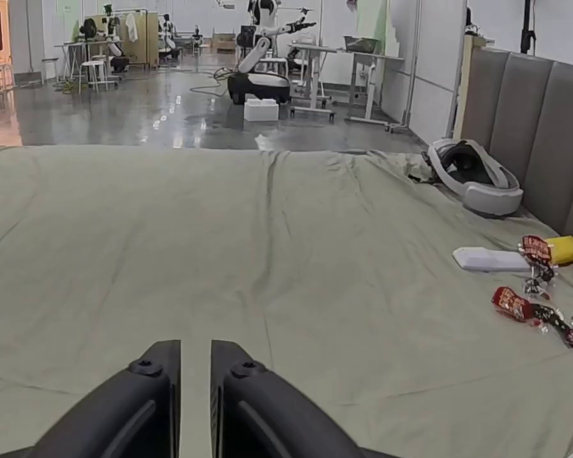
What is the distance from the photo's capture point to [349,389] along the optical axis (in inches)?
13.85

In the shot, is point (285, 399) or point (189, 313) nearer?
point (285, 399)

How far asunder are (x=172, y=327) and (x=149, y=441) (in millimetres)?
332

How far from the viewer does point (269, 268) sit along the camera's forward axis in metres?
0.515

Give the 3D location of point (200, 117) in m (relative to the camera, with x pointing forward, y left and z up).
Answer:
(3.574, 0.869, 1.161)

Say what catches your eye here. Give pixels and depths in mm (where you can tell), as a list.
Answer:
- green bed sheet (145, 250): 507 mm
- headset (474, 178)

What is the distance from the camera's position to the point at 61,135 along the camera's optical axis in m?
2.860

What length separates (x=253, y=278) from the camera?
0.488m

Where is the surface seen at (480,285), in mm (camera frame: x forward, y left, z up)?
(528, -308, -91)

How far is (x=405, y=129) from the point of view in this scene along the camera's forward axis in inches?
138.49

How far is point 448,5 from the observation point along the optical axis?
2336 mm

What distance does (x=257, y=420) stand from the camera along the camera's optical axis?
71 millimetres

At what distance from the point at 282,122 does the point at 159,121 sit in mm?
1252

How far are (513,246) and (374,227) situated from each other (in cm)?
28.9

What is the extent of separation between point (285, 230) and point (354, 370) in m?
0.291

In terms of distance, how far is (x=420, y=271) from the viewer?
549mm

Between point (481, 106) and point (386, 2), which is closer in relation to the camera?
point (481, 106)

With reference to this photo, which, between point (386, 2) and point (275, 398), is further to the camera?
point (386, 2)
